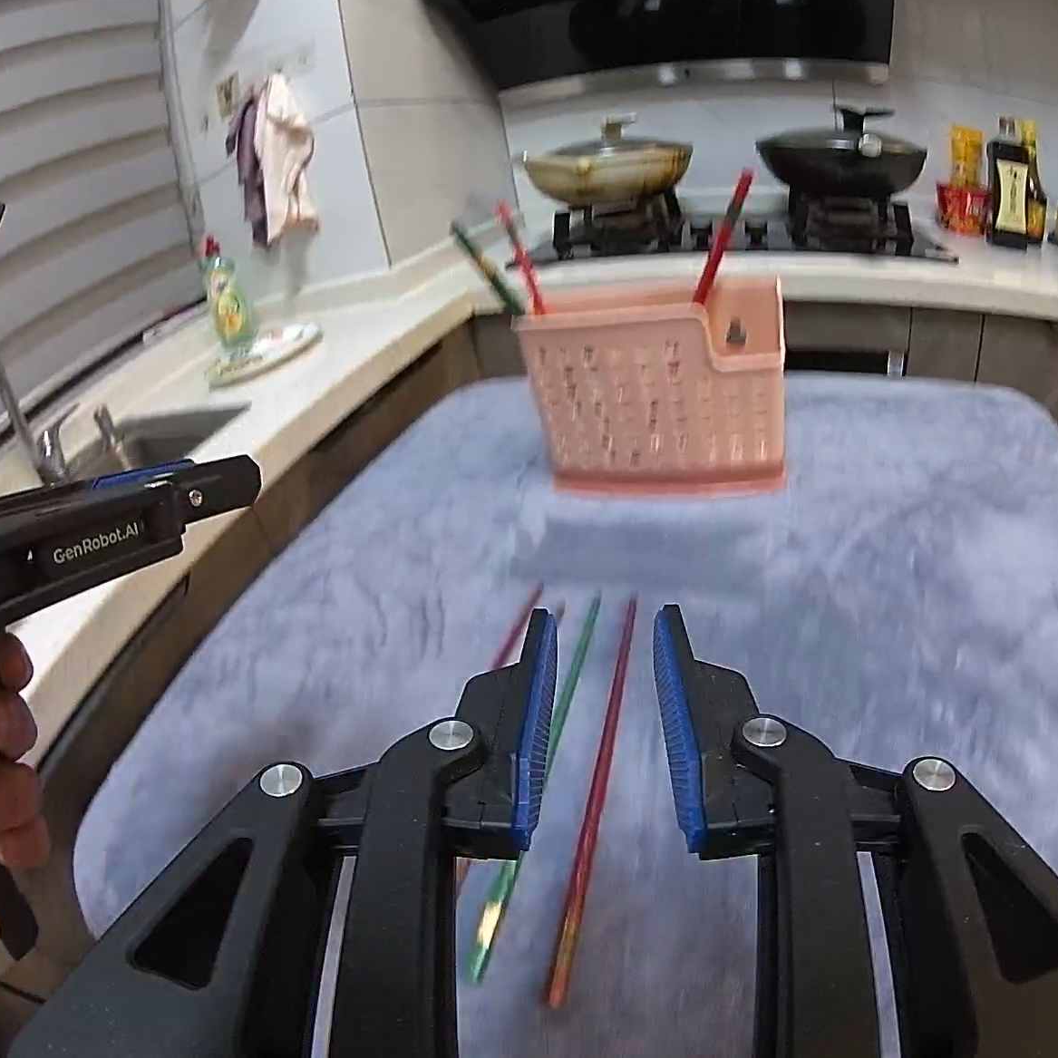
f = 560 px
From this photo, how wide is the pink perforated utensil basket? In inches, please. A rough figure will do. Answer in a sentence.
In reality, the pink perforated utensil basket is 7 in wide.
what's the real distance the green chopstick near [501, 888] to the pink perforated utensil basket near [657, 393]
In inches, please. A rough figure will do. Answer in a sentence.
The real-world distance between the green chopstick near [501, 888] and the pink perforated utensil basket near [657, 393] is approximately 12 in.
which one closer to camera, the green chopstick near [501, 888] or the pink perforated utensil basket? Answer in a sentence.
Between the green chopstick near [501, 888] and the pink perforated utensil basket, the one closer to the camera is the green chopstick.
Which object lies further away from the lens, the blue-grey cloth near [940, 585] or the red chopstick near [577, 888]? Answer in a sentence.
Seen from the camera, of the blue-grey cloth near [940, 585] and the red chopstick near [577, 888] the further one is the blue-grey cloth.
